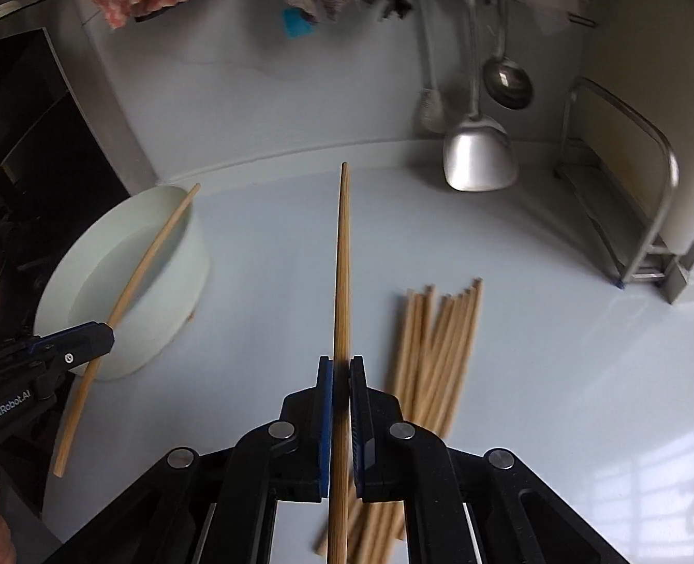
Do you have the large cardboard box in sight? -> Nope
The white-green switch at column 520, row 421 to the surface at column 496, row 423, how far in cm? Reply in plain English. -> I don't see a white-green switch.
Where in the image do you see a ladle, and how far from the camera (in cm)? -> column 507, row 80, 27 centimetres
